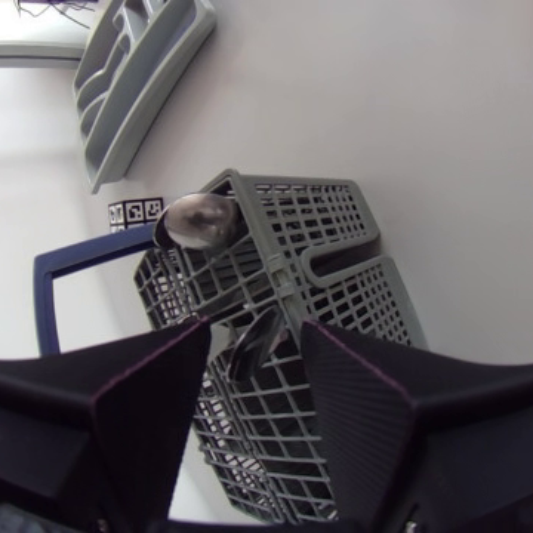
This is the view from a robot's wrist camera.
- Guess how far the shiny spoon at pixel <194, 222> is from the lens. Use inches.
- 5.9 inches
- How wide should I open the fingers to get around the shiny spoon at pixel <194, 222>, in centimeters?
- 3.6 centimeters
